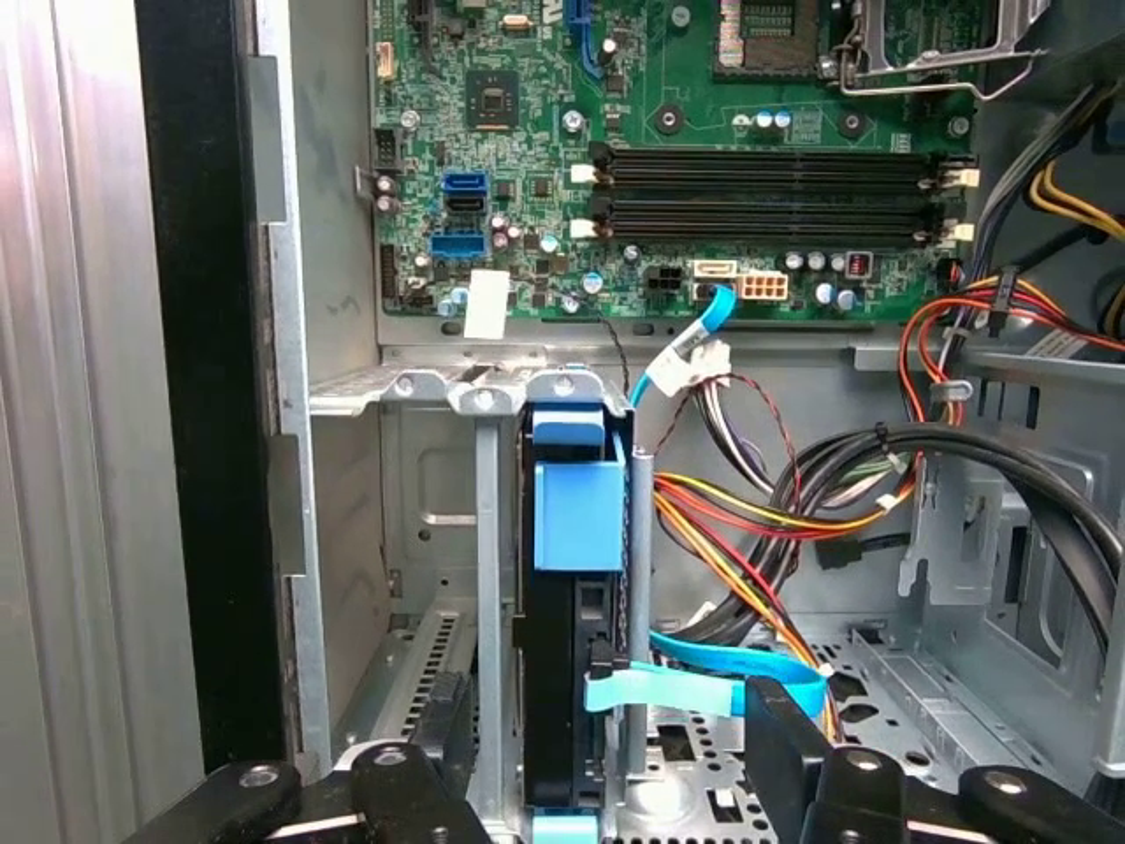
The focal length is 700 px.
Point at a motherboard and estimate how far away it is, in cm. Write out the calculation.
Location: (630, 157)
Opposite edges: (373, 161), (971, 161)
Apparent size = 971 - 373 = 598 px
Real size ~ 23.7 cm
Depth = focal length * real size / apparent size = 700 * 23.7 / 598 = 27.7 cm
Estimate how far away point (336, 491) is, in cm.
24.7
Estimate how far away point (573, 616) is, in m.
0.172
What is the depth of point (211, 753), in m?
0.154
